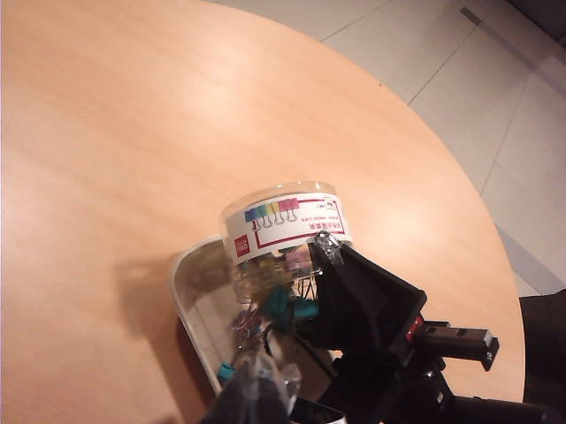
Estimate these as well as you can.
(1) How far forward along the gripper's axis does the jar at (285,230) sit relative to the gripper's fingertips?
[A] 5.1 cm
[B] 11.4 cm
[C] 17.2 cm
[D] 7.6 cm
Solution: C
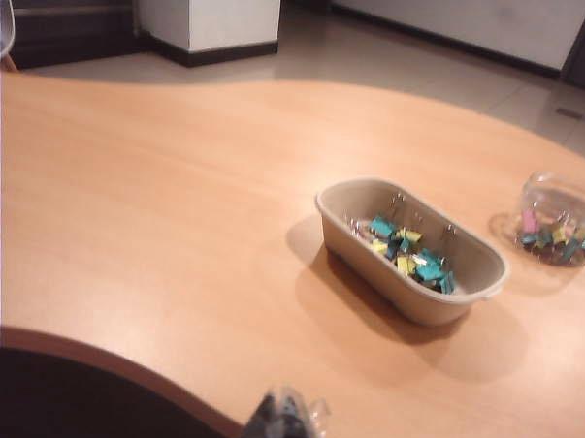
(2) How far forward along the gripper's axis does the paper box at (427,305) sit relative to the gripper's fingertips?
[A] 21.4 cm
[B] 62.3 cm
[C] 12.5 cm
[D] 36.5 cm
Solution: A
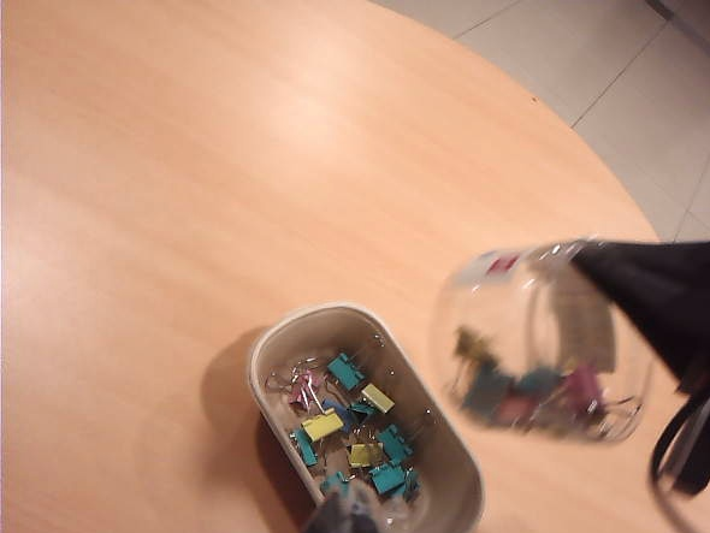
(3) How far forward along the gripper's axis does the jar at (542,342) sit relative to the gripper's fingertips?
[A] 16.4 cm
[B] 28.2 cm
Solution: A
